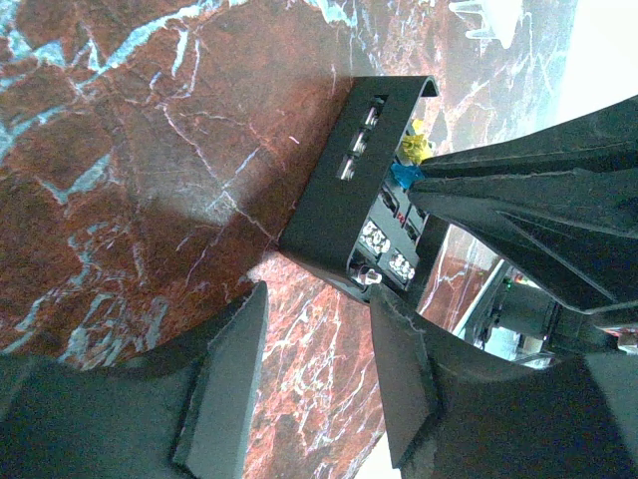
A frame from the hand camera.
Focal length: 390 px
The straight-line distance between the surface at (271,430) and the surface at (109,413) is 150 mm.
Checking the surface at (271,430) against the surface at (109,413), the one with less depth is the surface at (109,413).
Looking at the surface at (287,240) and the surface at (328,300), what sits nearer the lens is the surface at (287,240).
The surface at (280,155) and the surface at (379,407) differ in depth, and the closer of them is the surface at (280,155).
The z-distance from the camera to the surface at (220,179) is 124 mm.
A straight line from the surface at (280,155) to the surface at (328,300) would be 82 mm long.
